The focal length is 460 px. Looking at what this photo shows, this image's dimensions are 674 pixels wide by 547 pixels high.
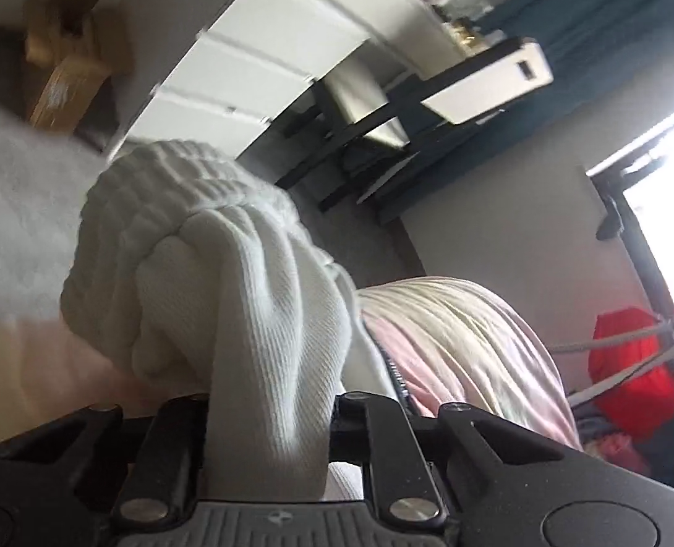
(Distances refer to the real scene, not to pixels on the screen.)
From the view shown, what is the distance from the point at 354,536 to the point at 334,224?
1.79 meters

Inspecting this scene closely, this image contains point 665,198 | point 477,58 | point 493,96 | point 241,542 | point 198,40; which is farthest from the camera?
point 665,198

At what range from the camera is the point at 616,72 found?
1454 mm

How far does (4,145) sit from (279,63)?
2.252 feet

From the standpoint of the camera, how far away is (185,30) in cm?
86.3

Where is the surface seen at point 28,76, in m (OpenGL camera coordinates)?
(-0.755, 0.498, -0.883)

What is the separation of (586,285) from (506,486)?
1.81 m

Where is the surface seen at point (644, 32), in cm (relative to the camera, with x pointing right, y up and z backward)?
(126.3, 93.2, -134.5)

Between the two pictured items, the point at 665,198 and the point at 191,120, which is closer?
the point at 191,120

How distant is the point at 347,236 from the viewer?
186.4 cm

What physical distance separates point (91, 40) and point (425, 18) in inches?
33.14

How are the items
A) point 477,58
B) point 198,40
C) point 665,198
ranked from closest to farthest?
point 198,40, point 477,58, point 665,198

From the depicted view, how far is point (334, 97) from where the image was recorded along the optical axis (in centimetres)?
127.2

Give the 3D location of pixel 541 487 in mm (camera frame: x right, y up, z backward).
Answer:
(35, -35, -65)

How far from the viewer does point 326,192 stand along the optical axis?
1879mm

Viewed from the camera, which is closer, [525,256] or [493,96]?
[493,96]

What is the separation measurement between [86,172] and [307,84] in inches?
24.03

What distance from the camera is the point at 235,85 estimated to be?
1050mm

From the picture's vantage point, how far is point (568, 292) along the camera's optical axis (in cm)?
163.8

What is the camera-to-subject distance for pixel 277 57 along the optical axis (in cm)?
100.8

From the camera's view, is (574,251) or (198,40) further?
(574,251)

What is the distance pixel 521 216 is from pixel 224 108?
1.23 meters

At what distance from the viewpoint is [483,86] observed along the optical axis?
1171mm
